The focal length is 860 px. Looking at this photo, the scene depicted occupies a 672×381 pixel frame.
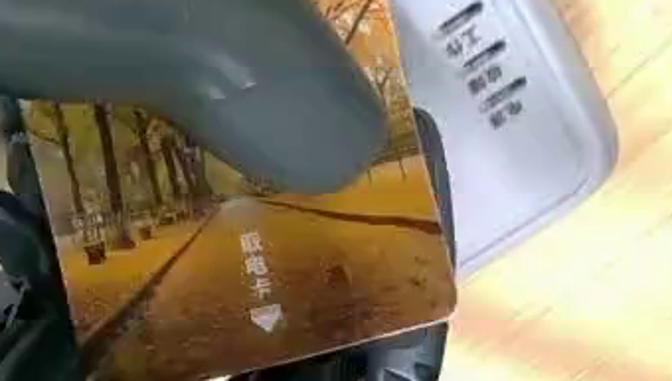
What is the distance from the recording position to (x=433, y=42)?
0.152 m

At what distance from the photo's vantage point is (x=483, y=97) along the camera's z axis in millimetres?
159

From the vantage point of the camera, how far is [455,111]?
0.523 ft

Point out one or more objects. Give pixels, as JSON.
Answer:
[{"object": "hotel card", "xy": [252, 253]}]

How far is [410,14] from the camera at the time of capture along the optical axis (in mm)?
150
